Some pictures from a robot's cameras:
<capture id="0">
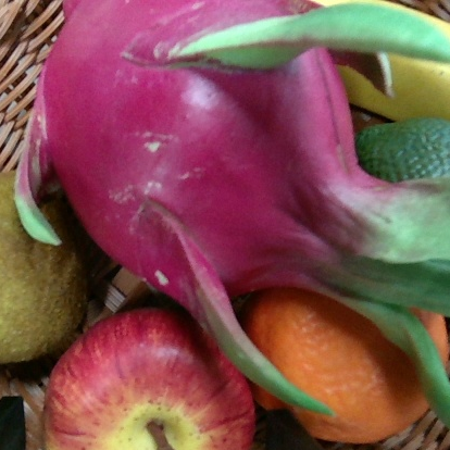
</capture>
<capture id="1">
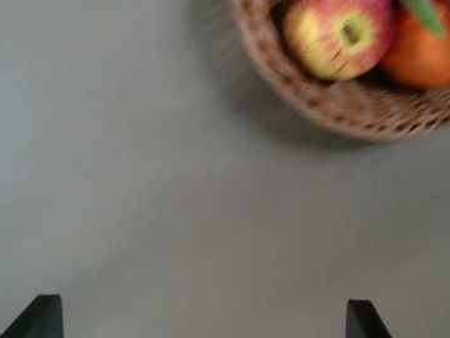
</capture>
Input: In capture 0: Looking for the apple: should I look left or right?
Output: Left
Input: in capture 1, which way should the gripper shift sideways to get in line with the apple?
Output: Right
